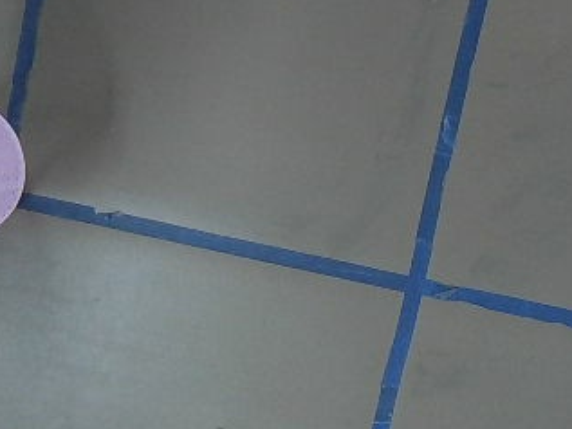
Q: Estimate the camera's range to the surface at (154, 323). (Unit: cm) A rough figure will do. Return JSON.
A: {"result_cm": 50}
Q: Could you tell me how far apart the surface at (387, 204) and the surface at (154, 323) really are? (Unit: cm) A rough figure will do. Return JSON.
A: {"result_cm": 15}
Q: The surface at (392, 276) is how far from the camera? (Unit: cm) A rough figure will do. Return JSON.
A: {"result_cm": 48}
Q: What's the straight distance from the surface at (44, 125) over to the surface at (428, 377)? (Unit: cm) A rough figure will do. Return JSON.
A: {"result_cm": 27}
